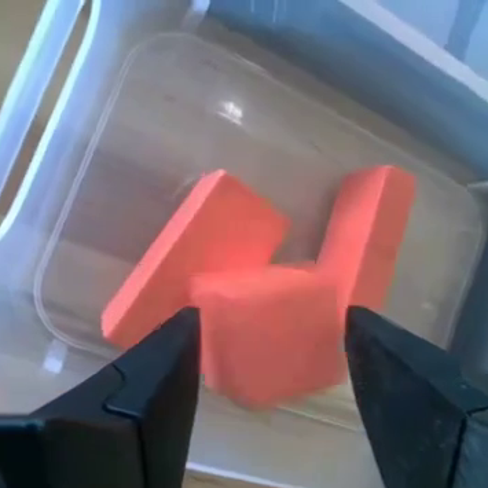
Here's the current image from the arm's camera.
> In the camera's picture, would you move the gripper up or down to point at the orange block seen at x=378, y=190?
Up.
> How far must I push the gripper forward so the fingertips line up with the orange block seen at x=378, y=190?
About 6.0 centimetres.
> Measure the sideways offset of the orange block seen at x=378, y=190 from the jaws.
Right 4.0 centimetres.
